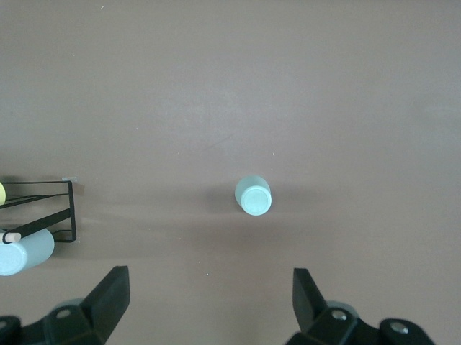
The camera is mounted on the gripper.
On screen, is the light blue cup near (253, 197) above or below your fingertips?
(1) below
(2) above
(2) above

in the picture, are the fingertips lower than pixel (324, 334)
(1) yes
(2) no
(2) no

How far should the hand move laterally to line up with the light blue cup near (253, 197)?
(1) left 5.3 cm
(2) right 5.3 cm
(2) right 5.3 cm

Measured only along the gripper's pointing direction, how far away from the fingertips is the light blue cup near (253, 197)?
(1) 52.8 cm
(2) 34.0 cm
(2) 34.0 cm

